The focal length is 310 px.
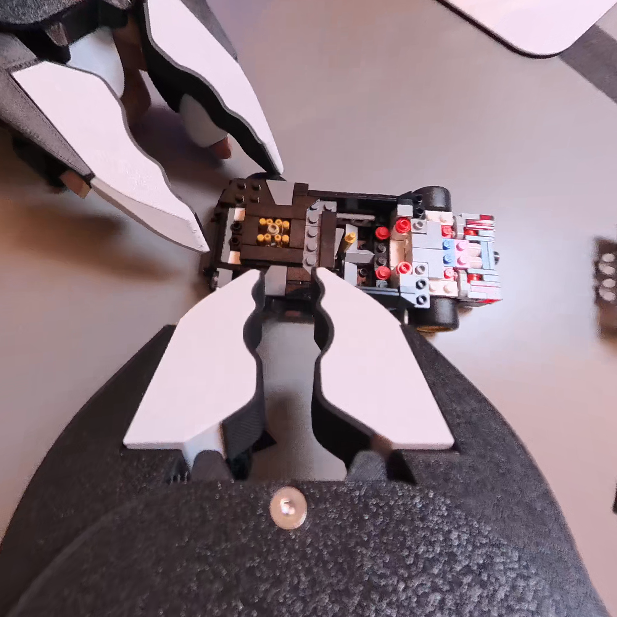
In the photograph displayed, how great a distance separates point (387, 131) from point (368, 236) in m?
0.085

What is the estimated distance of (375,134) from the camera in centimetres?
20.7

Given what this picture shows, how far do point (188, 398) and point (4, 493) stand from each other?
0.163 meters

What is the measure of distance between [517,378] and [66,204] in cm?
28.8

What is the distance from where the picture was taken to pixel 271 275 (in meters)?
0.152

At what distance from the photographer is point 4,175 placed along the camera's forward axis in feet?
0.596

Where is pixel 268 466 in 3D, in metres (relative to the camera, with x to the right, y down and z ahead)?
(-0.022, 0.081, 0.161)

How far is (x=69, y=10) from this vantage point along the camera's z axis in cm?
10.4

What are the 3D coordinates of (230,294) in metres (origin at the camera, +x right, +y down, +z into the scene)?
(-0.028, -0.005, 0.107)

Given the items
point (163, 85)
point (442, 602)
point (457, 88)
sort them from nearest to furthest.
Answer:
point (442, 602) → point (163, 85) → point (457, 88)

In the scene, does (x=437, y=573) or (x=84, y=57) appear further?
(x=84, y=57)

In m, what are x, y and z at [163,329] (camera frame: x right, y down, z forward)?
(-0.044, 0.006, 0.091)

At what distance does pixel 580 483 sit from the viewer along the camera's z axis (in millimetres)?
171

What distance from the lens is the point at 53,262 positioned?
17.3 centimetres

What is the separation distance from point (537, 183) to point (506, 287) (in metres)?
0.078

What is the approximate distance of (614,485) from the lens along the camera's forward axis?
0.565 ft

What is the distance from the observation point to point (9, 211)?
6.97 inches

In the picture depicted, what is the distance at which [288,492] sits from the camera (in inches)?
2.11

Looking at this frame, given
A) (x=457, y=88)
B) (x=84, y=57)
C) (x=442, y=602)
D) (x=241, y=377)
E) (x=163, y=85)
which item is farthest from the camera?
(x=457, y=88)

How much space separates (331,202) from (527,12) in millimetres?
237

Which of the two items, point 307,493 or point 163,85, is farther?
point 163,85
